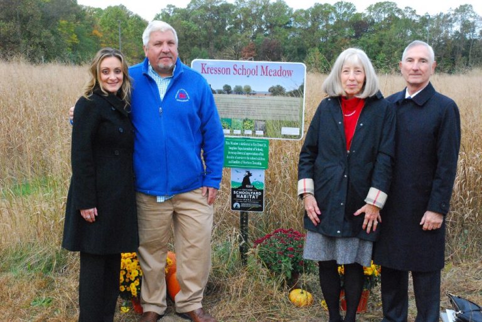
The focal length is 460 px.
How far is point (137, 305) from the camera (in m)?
3.432
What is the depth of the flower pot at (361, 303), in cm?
337.9
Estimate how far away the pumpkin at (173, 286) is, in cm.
354.1
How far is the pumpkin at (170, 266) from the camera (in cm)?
361.9
